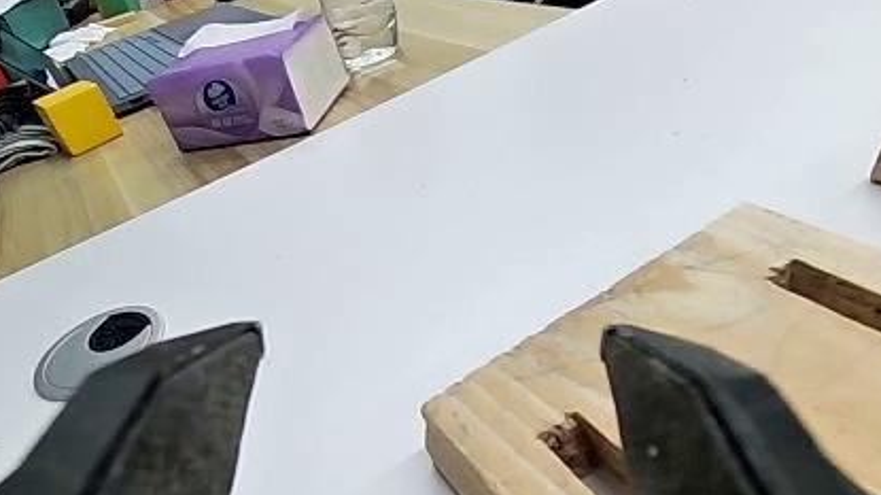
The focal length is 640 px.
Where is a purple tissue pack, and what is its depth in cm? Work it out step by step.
Position in the image: (264, 88)
Opposite edges: (162, 114), (345, 65)
Apparent span = √((345 − 162)² + (114 − 65)²) = 189 px
Real span ≈ 14.5 cm
Depth = focal length × real span ÷ apparent span = 640 × 14.5 ÷ 189 = 49.1 cm
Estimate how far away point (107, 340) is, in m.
0.29
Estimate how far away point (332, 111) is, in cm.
49.2
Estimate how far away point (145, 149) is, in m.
0.53
